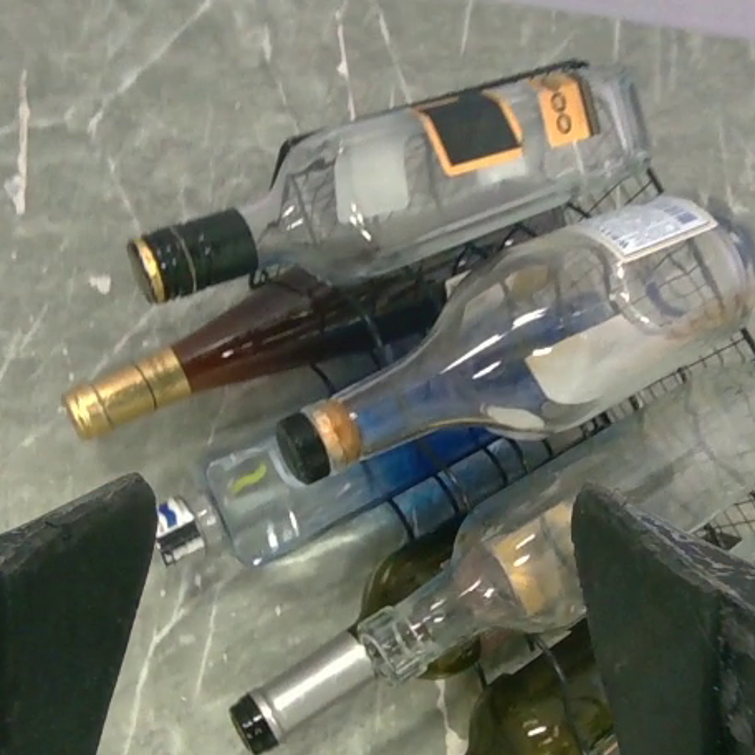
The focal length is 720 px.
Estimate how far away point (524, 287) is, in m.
0.31
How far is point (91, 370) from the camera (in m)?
0.42
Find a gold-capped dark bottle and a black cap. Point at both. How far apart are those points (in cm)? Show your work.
Gold-capped dark bottle: at (297, 323), depth ≈ 40.5 cm
Black cap: at (249, 721), depth ≈ 33.4 cm
Gap across the image ≈ 19.4 cm
Depth gap = 40.5 − 33.4 = 7.1 cm
Distance = √(gap across the image² + depth gap²) = √(19.4² + 7.1²) = 20.7 cm
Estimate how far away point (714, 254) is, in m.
0.34
